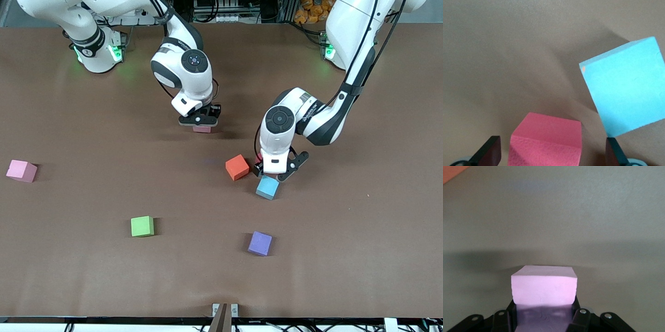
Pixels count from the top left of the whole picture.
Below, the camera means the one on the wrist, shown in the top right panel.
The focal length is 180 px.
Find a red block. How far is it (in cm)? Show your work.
Pixel: (547, 151)
Edge pixels: (509, 148), (580, 157)
Size in the image = sqrt((580 - 509)^2 + (157 - 148)^2) = 72 px
True size ≈ 5.5 cm
Distance from the camera = focal length * true size / size in the image = 180 * 5.5 / 72 = 13.8 cm
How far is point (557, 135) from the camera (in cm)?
15.4
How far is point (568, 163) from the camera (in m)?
0.137
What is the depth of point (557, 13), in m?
0.188
